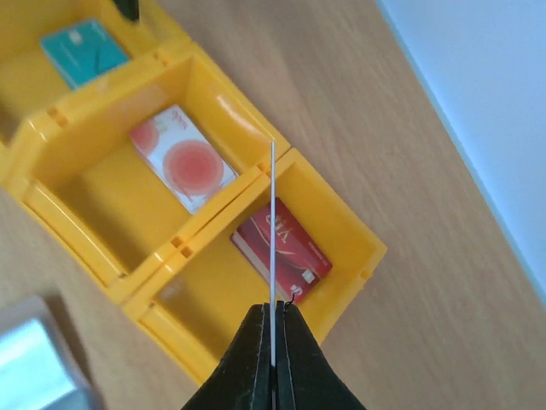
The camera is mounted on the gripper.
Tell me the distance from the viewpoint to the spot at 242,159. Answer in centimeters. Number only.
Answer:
33.6
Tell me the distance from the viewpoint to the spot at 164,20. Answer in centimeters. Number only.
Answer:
27.4
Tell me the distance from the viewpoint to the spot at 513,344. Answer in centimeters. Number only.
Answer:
39.9
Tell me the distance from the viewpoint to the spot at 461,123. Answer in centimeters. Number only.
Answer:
47.7
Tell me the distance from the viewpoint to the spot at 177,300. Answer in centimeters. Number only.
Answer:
28.7
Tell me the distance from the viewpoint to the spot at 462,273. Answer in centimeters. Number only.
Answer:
40.4
